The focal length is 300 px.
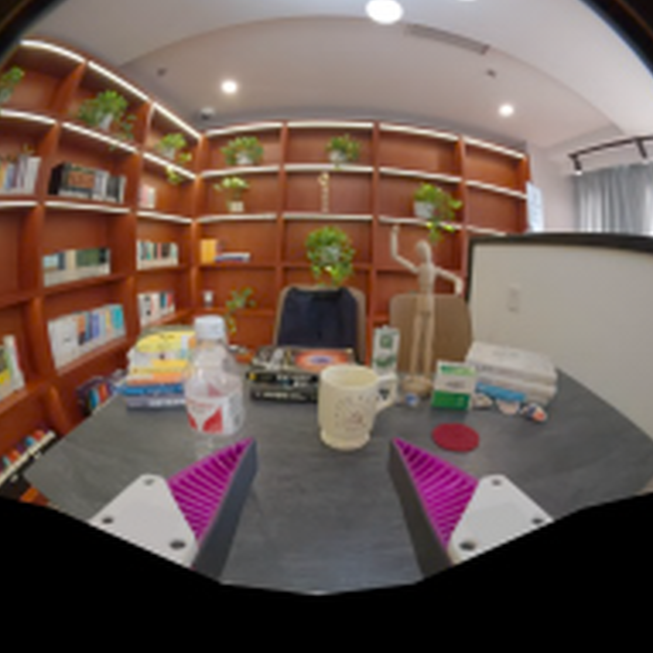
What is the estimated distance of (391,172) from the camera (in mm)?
2259

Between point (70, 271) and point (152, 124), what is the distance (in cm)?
148.0

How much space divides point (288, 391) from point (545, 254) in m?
0.928

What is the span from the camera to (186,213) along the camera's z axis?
249.9 centimetres

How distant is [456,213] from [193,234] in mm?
2381

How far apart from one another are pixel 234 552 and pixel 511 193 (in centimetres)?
307.8

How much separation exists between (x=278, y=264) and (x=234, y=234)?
0.572 m

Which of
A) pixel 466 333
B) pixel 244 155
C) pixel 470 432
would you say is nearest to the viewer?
pixel 470 432

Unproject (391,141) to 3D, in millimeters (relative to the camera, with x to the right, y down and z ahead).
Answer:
(604, -1682, 2309)

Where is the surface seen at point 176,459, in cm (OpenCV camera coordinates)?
(-22.1, 19.8, 37.0)

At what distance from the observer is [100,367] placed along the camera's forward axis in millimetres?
1635

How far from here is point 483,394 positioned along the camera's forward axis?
592 mm

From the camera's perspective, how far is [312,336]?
1.227 meters

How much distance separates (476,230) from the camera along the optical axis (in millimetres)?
2367

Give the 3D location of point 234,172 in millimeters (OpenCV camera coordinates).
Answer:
(-818, -1375, 2331)

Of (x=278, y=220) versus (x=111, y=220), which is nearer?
(x=111, y=220)

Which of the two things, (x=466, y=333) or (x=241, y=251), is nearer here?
(x=466, y=333)

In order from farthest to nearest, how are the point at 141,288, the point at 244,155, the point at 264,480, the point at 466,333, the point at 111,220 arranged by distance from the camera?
the point at 244,155, the point at 141,288, the point at 111,220, the point at 466,333, the point at 264,480

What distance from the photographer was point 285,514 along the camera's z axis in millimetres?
298

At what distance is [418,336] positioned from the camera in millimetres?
621

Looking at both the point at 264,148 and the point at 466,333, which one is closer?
the point at 466,333

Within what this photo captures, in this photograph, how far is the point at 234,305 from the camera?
2659 mm

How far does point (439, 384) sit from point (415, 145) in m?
2.570
